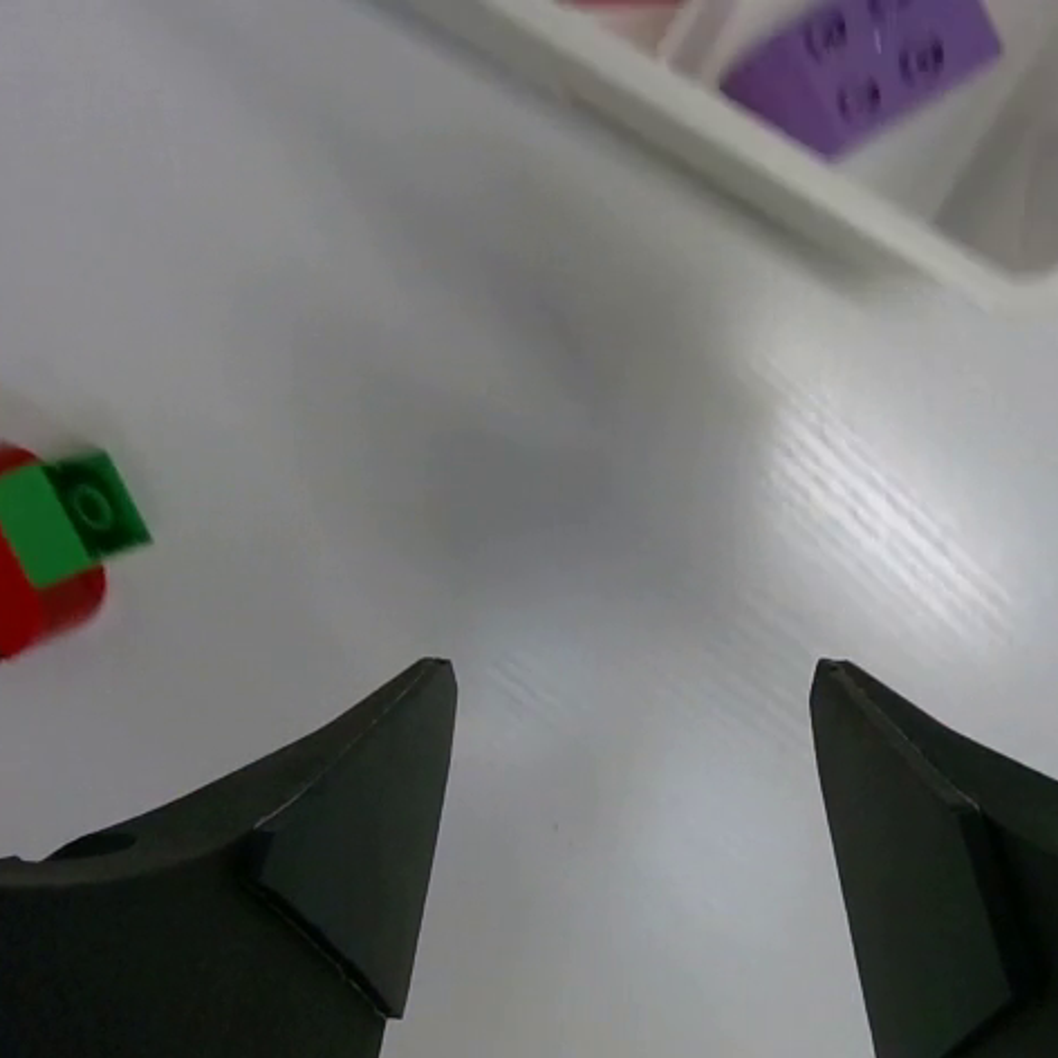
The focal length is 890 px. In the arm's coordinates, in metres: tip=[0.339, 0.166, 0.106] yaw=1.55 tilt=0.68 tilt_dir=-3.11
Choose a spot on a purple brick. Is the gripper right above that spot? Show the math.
Purple brick: pixel (850, 66)
Going straight down, the gripper lands at: (650, 549)
Offset right in the image ≈ 0.047 m
Offset up in the image ≈ 0.121 m
Image right, in the arm's axes = (cos(yaw), sin(yaw)) = (cos(1.55), sin(1.55)) = (0.021, 1.000)
Image up, in the arm's axes = (-sin(yaw), cos(yaw)) = (-1.000, 0.021)
Move = offset right * image right + offset up * image up = 0.047 * (0.021, 1.000) + 0.121 * (-1.000, 0.021) = (-0.120, 0.050) m
Target = tip + move = (0.339, 0.166) + (-0.120, 0.050) = (0.219, 0.216) m
Distance to move = sqrt((-0.120)^2 + 0.050^2) = 0.130 m
Lined up (within 0.02 m)? 0.130 >= 0.02, so no
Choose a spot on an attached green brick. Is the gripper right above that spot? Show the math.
Attached green brick: pixel (88, 487)
Going straight down, the gripper lands at: (650, 549)
Offset right in the image ≈ -0.165 m
Offset up in the image ≈ 0.021 m
Image right, in the arm's axes = (cos(yaw), sin(yaw)) = (cos(1.55), sin(1.55)) = (0.021, 1.000)
Image up, in the arm's axes = (-sin(yaw), cos(yaw)) = (-1.000, 0.021)
Move = offset right * image right + offset up * image up = -0.165 * (0.021, 1.000) + 0.021 * (-1.000, 0.021) = (-0.024, -0.165) m
Target = tip + move = (0.339, 0.166) + (-0.024, -0.165) = (0.315, 0.001) m
Distance to move = sqrt((-0.024)^2 + (-0.165)^2) = 0.167 m
Lined up (within 0.02 m)? 0.167 >= 0.02, so no
